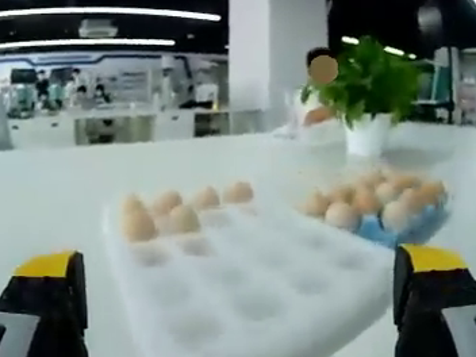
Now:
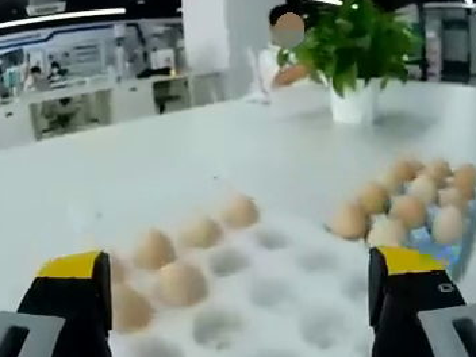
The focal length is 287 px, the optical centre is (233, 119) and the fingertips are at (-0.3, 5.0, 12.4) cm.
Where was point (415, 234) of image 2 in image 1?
[366, 218]
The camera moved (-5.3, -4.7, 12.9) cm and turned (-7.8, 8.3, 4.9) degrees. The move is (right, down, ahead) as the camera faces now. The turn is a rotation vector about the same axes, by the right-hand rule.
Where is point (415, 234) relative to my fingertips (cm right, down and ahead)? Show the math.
Same point in image 1: (366, 218)
Lens distortion: too large to triangulate
Depth by eye ≈ 21.9 cm
Right of the camera ≈ 17.5 cm
Down from the camera ≈ 11.0 cm
Offset = (right, down, depth) - fingertips = (17.5, 11.0, 21.9) - (-0.3, 5.0, 12.4) = (17.8, 6.0, 9.5) cm
Would the fingertips close on that exact spot? no
